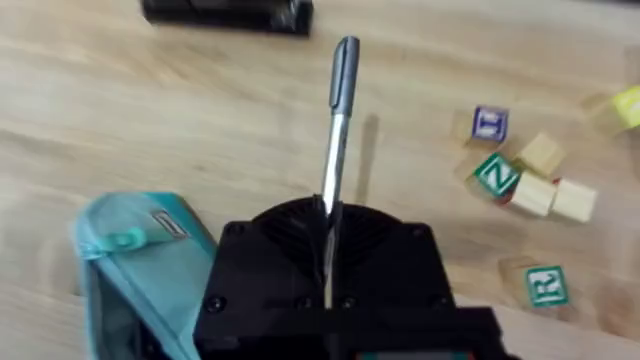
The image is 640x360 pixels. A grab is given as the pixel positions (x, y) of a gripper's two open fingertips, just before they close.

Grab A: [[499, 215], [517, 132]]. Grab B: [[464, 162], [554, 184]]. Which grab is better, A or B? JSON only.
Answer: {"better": "A", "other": "finger_hits_object"}

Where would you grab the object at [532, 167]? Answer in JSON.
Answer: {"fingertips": [[522, 224], [529, 134]]}

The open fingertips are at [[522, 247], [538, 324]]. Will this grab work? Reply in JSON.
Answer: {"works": true}

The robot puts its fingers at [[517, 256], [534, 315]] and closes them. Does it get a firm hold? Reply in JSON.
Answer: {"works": true}

